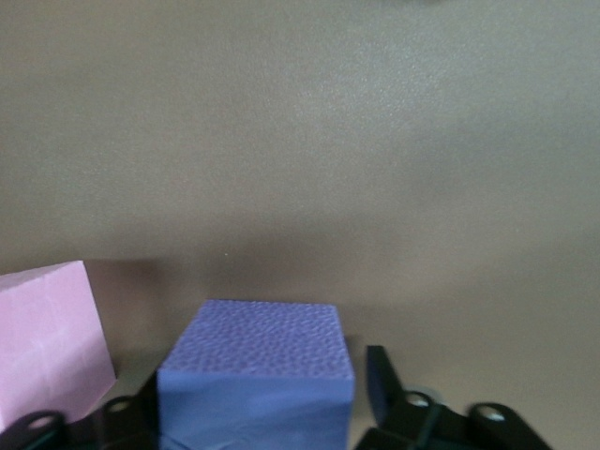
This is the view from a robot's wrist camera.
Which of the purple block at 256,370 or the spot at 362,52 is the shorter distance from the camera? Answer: the purple block at 256,370
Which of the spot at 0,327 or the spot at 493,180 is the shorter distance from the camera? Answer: the spot at 0,327
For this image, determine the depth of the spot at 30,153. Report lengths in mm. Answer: ~158 millimeters
